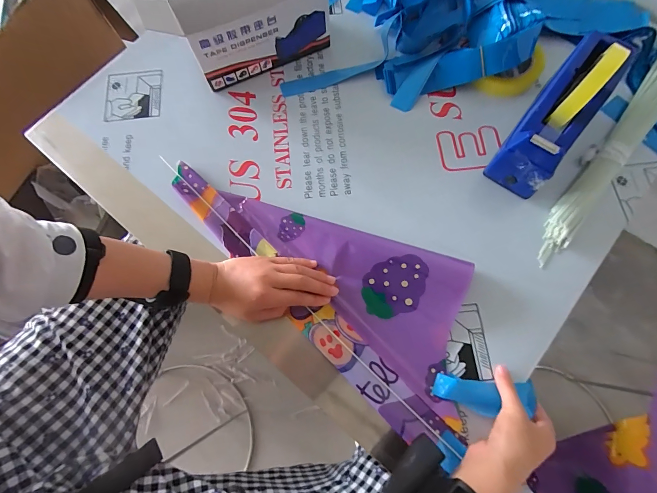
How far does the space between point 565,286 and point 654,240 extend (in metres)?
0.745

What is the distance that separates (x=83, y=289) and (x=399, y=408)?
350 millimetres

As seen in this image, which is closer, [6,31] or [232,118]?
[232,118]

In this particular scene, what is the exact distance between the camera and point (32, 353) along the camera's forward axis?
0.387 meters

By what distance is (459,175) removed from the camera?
48.2 centimetres

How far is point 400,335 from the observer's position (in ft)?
1.369

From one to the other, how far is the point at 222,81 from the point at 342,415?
75.7 cm

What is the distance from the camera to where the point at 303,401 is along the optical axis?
2.716ft

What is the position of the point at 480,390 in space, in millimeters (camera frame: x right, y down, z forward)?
(177, 168, 386)

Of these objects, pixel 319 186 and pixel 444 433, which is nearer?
pixel 444 433

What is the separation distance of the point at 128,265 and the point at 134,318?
14.6cm

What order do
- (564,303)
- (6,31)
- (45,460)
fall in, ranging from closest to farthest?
(45,460), (564,303), (6,31)

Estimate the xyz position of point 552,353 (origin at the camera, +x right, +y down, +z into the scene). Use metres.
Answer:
(0.602, 0.286, 0.887)

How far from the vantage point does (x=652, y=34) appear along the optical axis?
0.495m

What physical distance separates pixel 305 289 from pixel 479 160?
0.318m

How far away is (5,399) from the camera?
0.354m

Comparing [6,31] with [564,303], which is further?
[6,31]

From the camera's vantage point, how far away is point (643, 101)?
1.572ft

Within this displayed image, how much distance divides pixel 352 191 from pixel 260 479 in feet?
1.348

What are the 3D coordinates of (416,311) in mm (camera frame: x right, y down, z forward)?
(112, 82, 420)

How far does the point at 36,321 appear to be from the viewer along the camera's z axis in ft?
1.348

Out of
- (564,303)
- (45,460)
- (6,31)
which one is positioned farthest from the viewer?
(6,31)

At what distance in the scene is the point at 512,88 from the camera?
508mm
